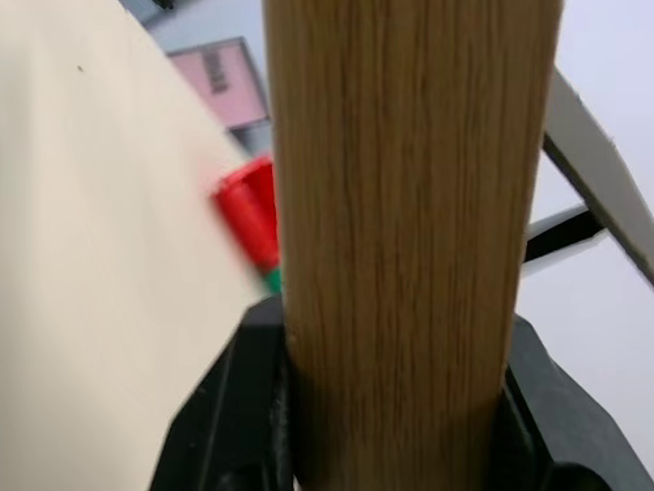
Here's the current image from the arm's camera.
Q1. If you stretched a string from the spot at pixel (x=539, y=365) straight to the spot at pixel (x=492, y=375), how long would it be? Roughly is fine.
A1. Close to 0.01 m.

Q2. Range to the spot at pixel (x=539, y=365)? Roughly is fine.
A2. It's 0.07 m away.

Q3. How far back from the lens is the spot at pixel (x=492, y=375)? Roughly is fine.
A3. 0.06 m, roughly.

Q4. Tell me if the spot at pixel (x=156, y=475) is nearer to the camera than 0.14 m.
A4. yes

Q5. Between the spot at pixel (x=357, y=283) and the spot at pixel (x=427, y=485), how far is it? Roughly is fine.
A5. It's about 0.03 m.

